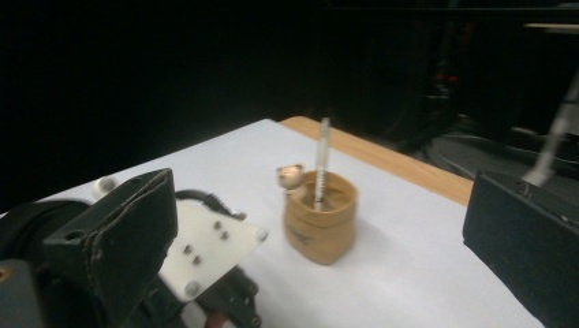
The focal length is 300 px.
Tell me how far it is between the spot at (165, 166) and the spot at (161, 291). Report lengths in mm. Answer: 387 mm
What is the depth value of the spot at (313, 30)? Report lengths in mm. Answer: 1363 mm
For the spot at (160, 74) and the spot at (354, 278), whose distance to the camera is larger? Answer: The spot at (160, 74)
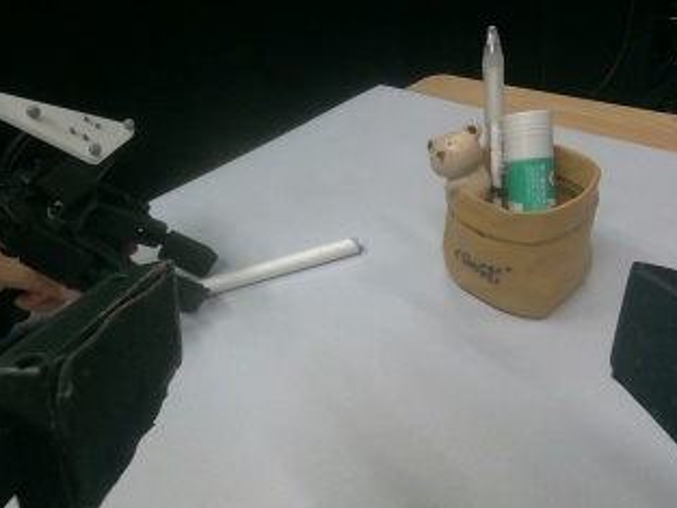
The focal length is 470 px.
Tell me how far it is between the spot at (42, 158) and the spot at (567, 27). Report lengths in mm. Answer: 1457 mm
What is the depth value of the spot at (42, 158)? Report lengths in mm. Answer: 278 mm
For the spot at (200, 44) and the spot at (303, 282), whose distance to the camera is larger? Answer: The spot at (200, 44)
